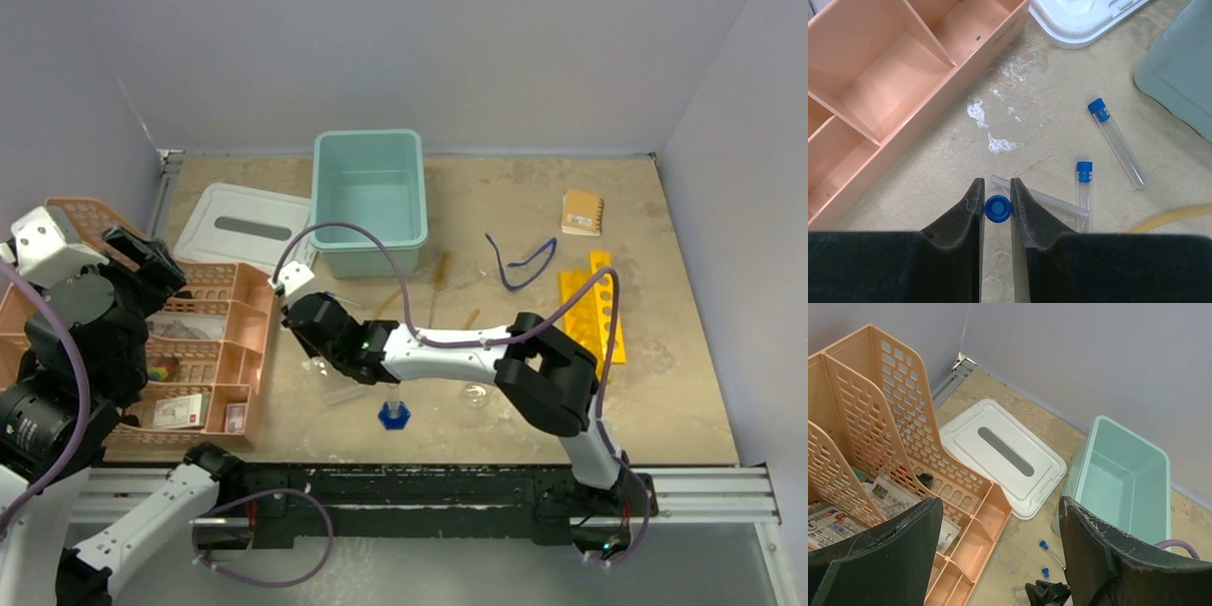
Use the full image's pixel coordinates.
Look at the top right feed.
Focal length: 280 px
Taking depth into account, what's the distance between the peach plastic organizer tray located at <854, 95> and the blue cap located at <997, 209>?
a. 12.7 inches
b. 6.2 inches
b
Where along the depth axis is the scuffed beige counter located at <1032, 113>, counting from the camera?
a. 4.6 inches
b. 9.5 inches
b
Need the closer of the blue cap located at <997, 209> and the peach plastic organizer tray located at <854, 95> to the camera.
a. the peach plastic organizer tray
b. the blue cap
b
how far away is the spot at pixel <1140, 27> from the camera in this shot
a. 10.2 inches
b. 6.0 inches
c. 3.5 inches
a
Say how far the scuffed beige counter located at <1032, 113> is from the spot at pixel <849, 169>.
a. 6.2 inches
b. 4.3 inches
a
Compare the depth of the spot at pixel <919, 183> and the spot at pixel <964, 243>. Which is farther?
a. the spot at pixel <964, 243>
b. the spot at pixel <919, 183>
b
